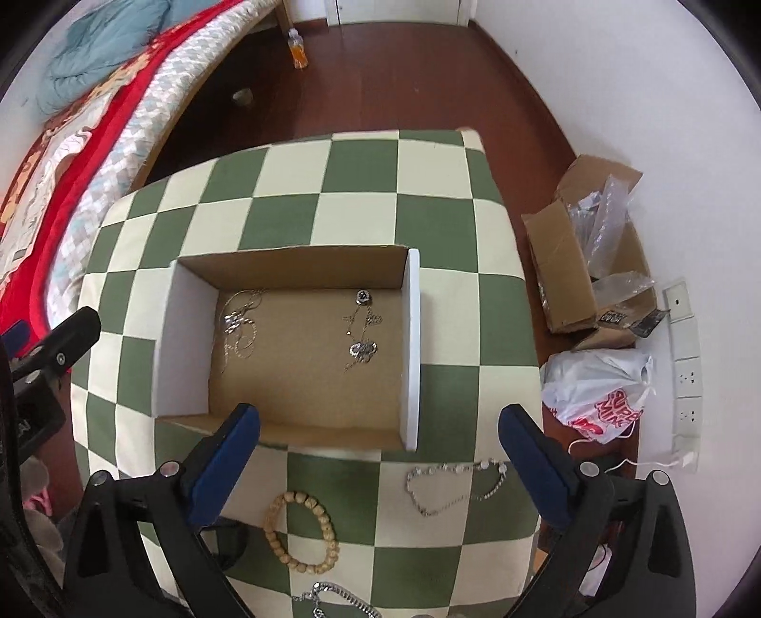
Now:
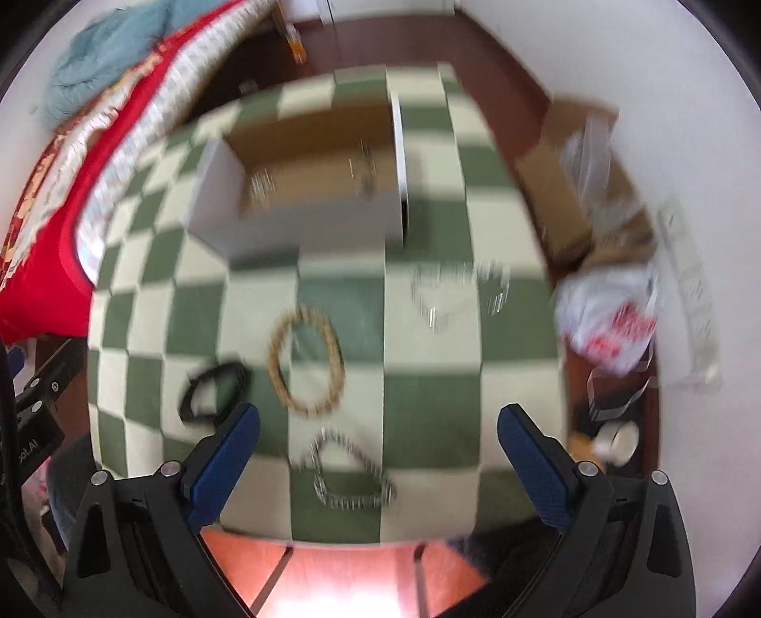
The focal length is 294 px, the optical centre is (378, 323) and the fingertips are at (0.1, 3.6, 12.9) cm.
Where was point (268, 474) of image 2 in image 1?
[272, 597]
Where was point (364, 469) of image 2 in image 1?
[355, 605]
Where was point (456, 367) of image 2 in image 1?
[440, 545]
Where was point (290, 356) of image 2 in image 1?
[286, 526]
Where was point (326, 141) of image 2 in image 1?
[317, 278]
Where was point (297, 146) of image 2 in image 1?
[279, 280]
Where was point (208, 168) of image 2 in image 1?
[165, 311]
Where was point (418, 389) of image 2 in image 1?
[404, 559]
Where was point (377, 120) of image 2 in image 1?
[384, 264]
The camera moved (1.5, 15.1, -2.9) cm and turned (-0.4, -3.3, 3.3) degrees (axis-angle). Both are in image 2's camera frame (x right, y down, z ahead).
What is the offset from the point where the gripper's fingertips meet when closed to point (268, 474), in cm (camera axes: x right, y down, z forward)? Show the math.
Match in image 1: (272, 597)
Lens distortion: too large to triangulate
Depth ≈ 21.5 cm
Right of the camera ≈ -9.4 cm
Down from the camera ≈ 12.9 cm
Offset = (right, down, depth) - fingertips = (-9.4, 12.9, 21.5) - (0.1, 3.6, 12.9) = (-9.5, 9.3, 8.6) cm
Between the fingers? no
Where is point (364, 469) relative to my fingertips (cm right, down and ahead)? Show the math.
Match in image 1: (355, 605)
Lens distortion: too large to triangulate
Depth ≈ 21.0 cm
Right of the camera ≈ -1.1 cm
Down from the camera ≈ 11.5 cm
Offset = (right, down, depth) - fingertips = (-1.1, 11.5, 21.0) - (0.1, 3.6, 12.9) = (-1.2, 7.9, 8.1) cm
Between the fingers? no
